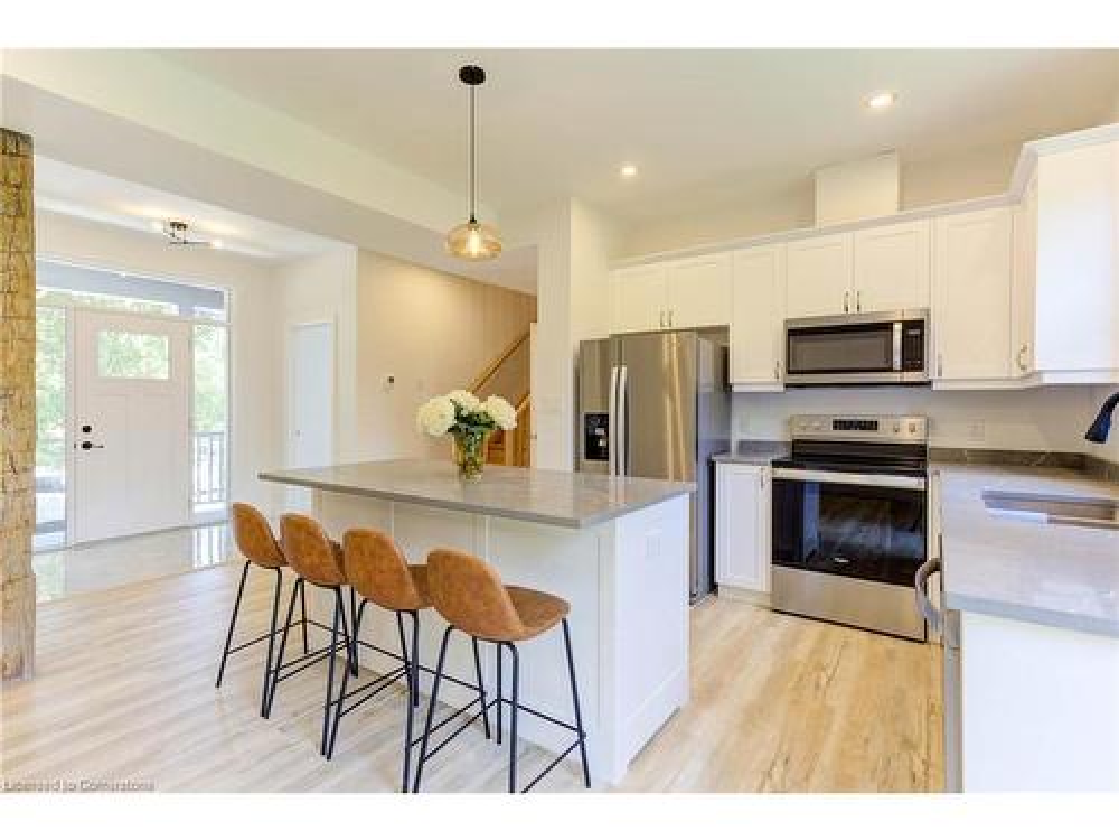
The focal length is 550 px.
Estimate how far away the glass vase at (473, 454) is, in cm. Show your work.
Endpoints: (470, 433), (470, 480)
Actual size ≈ 21.7 cm
Size in the image = 480 - 433 = 47 px
Depth = focal length · actual size / size in the image = 550 · 21.7 / 47 = 253.9 cm
